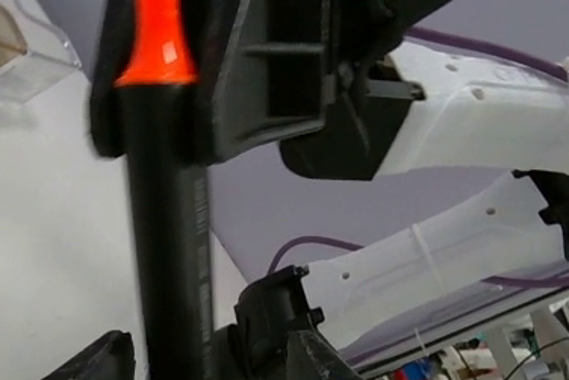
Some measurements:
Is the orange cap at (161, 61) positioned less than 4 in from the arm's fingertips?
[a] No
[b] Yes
b
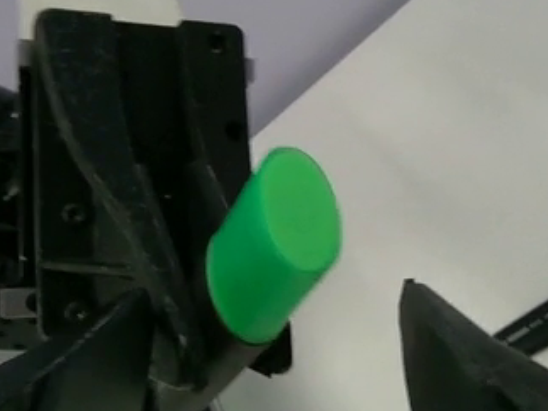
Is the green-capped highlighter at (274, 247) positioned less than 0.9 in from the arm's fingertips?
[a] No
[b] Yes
a
